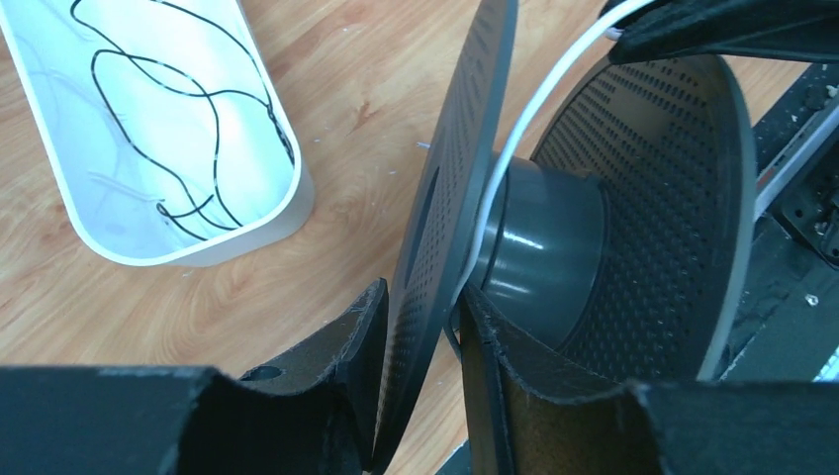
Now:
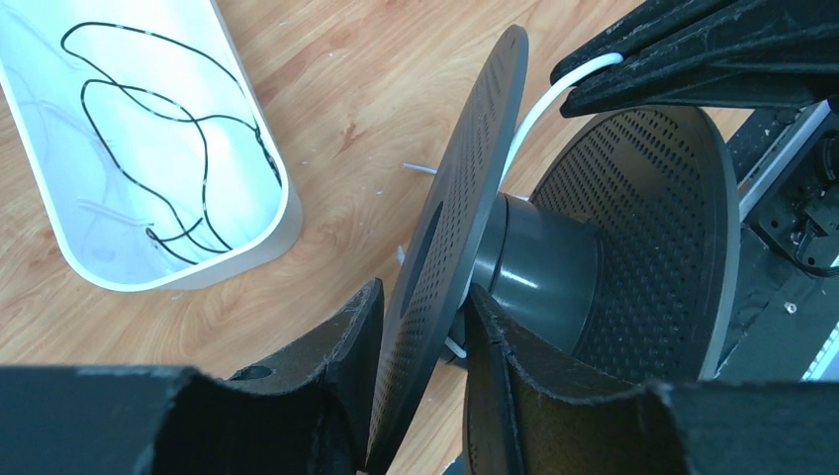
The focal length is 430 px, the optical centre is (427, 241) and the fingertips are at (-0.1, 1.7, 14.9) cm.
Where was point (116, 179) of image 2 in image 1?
[127, 154]
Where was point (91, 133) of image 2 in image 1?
[102, 106]
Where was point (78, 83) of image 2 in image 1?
[88, 54]
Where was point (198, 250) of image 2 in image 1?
[208, 227]
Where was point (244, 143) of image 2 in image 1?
[257, 120]
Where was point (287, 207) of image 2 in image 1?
[299, 185]
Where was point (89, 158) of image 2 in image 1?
[100, 132]
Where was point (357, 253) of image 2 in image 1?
[369, 234]
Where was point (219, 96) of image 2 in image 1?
[231, 70]
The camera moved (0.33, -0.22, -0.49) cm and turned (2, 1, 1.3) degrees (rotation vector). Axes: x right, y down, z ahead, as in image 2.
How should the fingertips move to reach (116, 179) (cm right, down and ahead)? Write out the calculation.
Match in image 1: (127, 154)
Lens distortion: small
With the camera's turn undone = (127, 154) rotated by (-2, -1, -1.3) degrees = (116, 175)
Parallax in y = 175 - 179 = -4 px, too small to triangulate
Depth by eye ≈ 25.9 cm
Right of the camera ≈ -19.0 cm
Down from the camera ≈ -3.8 cm
Offset = (right, down, depth) - fingertips = (-19.0, -3.8, 25.9) - (-0.1, 1.7, 14.9) = (-18.9, -5.5, 11.0) cm
Would the fingertips close on that exact spot? no
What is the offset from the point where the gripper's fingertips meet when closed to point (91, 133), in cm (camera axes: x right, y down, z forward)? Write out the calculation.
Match in image 1: (102, 106)
Lens distortion: small
With the camera's turn undone = (102, 106) rotated by (-2, -1, -1.3) degrees = (91, 128)
Parallax in y = 128 - 133 = -5 px, too small to triangulate
Depth by eye ≈ 24.9 cm
Right of the camera ≈ -19.8 cm
Down from the camera ≈ -6.4 cm
Offset = (right, down, depth) - fingertips = (-19.8, -6.4, 24.9) - (-0.1, 1.7, 14.9) = (-19.7, -8.1, 10.0) cm
Would the fingertips close on that exact spot? no
